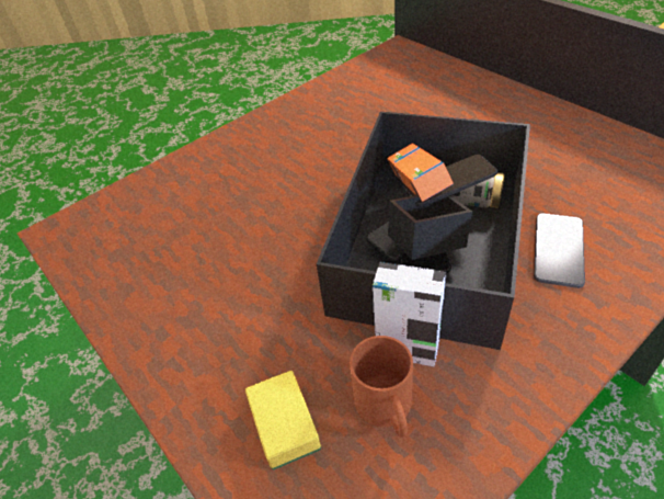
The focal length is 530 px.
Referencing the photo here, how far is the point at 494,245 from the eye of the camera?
873 mm

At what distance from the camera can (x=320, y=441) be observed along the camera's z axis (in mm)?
675

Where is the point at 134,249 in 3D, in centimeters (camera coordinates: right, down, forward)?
(-35.4, 0.0, 94.8)

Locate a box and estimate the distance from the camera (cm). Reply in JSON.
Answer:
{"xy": [410, 308], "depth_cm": 65.1}

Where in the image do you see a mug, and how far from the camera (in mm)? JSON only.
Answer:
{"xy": [382, 372], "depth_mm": 722}

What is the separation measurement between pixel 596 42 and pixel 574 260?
0.481 meters

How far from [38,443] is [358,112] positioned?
49.06 inches

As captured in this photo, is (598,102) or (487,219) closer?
(487,219)

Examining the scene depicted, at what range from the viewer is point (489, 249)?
86.8cm

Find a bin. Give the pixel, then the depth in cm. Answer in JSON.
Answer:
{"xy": [428, 229], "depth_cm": 78.2}

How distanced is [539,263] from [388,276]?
319 mm

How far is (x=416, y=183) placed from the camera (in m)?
0.773

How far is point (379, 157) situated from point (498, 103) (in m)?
0.348

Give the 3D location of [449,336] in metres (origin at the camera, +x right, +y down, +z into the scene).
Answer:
(0.168, 0.123, 0.752)

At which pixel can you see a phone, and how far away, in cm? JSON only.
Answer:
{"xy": [559, 251], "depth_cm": 84.4}

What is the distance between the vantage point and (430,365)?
0.733m

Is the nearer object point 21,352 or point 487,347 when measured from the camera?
point 487,347

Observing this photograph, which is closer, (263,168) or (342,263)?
(342,263)

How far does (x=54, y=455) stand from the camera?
1.438 meters

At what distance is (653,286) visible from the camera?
0.792m

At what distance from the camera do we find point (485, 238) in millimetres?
885
